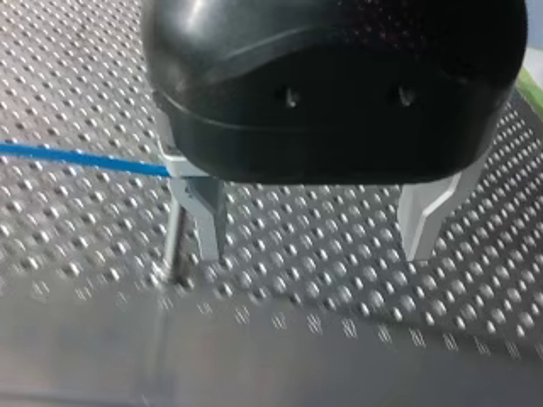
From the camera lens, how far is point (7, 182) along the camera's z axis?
30.6 cm

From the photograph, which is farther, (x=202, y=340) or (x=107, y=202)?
(x=107, y=202)

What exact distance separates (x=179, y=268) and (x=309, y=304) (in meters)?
0.075

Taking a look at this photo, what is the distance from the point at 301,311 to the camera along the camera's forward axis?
0.282 m

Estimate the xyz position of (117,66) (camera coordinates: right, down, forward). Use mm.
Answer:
(-131, -117, 447)

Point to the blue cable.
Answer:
[38, 153]

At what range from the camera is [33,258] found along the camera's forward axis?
26.8 cm

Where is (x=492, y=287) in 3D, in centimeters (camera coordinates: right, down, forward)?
(14.4, 5.5, 33.5)

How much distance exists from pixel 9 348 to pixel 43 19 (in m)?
0.359

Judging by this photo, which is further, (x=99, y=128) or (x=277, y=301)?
(x=99, y=128)

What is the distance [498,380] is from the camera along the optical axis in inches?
10.88

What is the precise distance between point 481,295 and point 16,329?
0.265 metres

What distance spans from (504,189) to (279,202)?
21.2 centimetres

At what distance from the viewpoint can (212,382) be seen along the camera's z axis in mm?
236

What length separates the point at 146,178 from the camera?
339mm

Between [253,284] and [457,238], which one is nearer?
[253,284]

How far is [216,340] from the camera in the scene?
0.255 metres

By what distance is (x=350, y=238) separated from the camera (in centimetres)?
34.3
